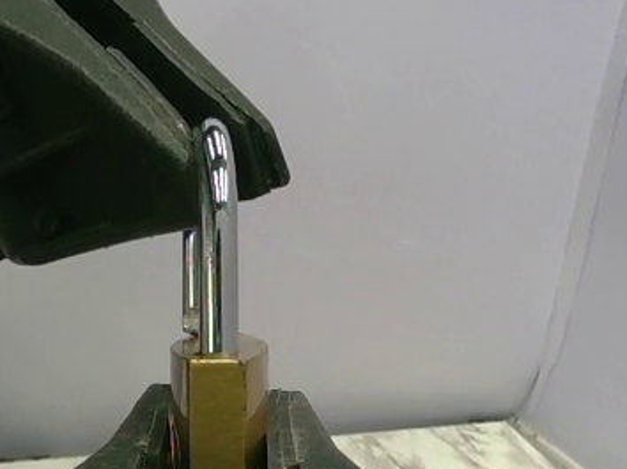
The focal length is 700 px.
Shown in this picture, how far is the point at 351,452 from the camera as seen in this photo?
0.85 meters

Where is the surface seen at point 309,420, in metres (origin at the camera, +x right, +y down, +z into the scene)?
(-0.001, 0.032, 0.118)

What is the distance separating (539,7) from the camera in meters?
0.82

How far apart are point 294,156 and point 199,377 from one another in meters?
0.68

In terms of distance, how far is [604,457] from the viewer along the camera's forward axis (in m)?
0.88

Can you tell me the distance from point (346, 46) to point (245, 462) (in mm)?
690

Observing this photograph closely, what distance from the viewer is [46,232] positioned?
0.17 meters

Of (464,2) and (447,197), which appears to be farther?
(447,197)

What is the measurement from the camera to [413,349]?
36.06 inches

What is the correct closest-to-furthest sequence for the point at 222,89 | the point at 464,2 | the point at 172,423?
the point at 172,423 → the point at 222,89 → the point at 464,2

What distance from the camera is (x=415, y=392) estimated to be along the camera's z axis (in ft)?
3.09

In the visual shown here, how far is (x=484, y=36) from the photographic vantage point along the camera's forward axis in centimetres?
81.0

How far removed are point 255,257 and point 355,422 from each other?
287mm

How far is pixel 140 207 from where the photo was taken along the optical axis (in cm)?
15.0

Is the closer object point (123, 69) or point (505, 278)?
point (123, 69)

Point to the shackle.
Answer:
[216, 220]

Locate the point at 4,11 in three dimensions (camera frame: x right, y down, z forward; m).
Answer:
(-0.062, -0.045, 0.141)

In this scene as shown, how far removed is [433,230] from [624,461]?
36.5 centimetres
